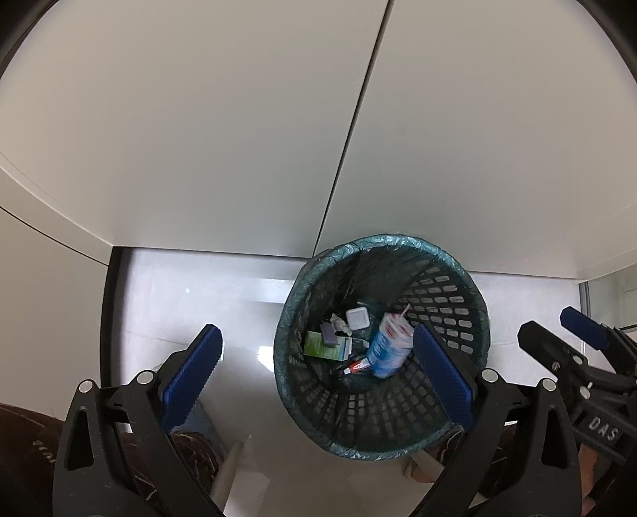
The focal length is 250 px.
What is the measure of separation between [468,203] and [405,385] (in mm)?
318

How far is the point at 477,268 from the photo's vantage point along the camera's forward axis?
1.402 ft

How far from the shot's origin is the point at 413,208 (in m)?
0.228

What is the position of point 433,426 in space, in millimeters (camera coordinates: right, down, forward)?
(152, 214, 236)

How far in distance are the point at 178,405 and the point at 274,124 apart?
0.510 ft

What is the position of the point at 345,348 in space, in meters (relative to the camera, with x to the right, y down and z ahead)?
(0.055, 0.165, 0.440)

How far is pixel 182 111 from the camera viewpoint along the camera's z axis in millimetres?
116

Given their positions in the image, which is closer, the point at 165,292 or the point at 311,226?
the point at 311,226

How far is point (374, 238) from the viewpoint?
0.914 feet

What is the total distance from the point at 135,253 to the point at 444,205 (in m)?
0.639

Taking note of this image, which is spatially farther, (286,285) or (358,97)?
(286,285)

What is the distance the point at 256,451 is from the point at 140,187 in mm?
547

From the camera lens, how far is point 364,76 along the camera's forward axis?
0.097 m

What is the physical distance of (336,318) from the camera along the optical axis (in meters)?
0.469

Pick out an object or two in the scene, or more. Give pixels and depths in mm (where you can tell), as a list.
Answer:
- small red-and-white tube [357,366]: 458 mm
- white panelled wall [199,119]: 126 mm
- green box [319,345]: 435 mm
- mesh wastebasket [450,286]
- pale glossy floor [191,294]: 483 mm

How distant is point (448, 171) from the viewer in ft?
0.539

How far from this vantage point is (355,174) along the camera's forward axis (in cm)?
18.5

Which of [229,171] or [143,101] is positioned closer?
[143,101]
